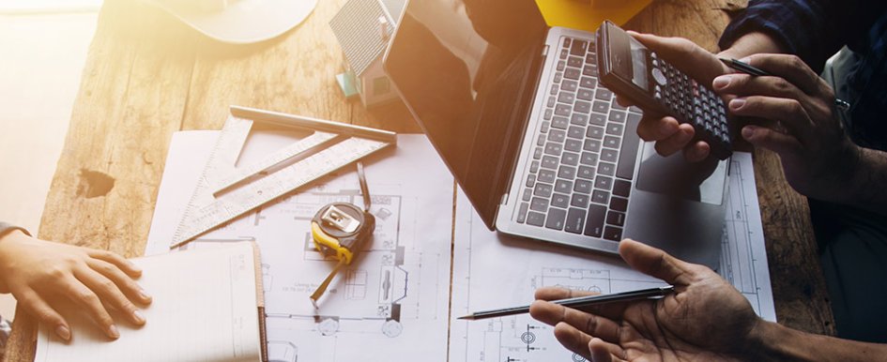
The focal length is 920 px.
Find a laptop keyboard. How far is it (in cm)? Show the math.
Position in the image: (581, 152)
Opposite edges: (577, 233), (585, 41)
Size in pixels = sqrt((585 - 577)^2 + (233 - 41)^2) = 192 px
True size ≈ 19.2 cm
Depth = focal length * true size / size in pixels = 920 * 19.2 / 192 = 92.0 cm
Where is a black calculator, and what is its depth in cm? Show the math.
Position in the image: (661, 87)
Opposite edges: (596, 37), (731, 140)
Size in pixels = sqrt((731 - 596)^2 + (140 - 37)^2) = 170 px
True size ≈ 16.1 cm
Depth = focal length * true size / size in pixels = 920 * 16.1 / 170 = 87.1 cm
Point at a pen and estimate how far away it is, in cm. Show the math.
Position in the image: (577, 302)
Opposite edges: (459, 317), (673, 289)
Size in pixels = sqrt((673 - 459)^2 + (317 - 289)^2) = 216 px
True size ≈ 19.1 cm
Depth = focal length * true size / size in pixels = 920 * 19.1 / 216 = 81.4 cm
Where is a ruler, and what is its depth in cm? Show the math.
Position in the image: (271, 170)
Opposite edges: (174, 233), (391, 132)
Size in pixels = sqrt((391 - 174)^2 + (233 - 132)^2) = 239 px
True size ≈ 24.6 cm
Depth = focal length * true size / size in pixels = 920 * 24.6 / 239 = 94.7 cm
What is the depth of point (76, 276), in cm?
85.0
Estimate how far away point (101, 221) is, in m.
0.912
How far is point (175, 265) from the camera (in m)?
0.874
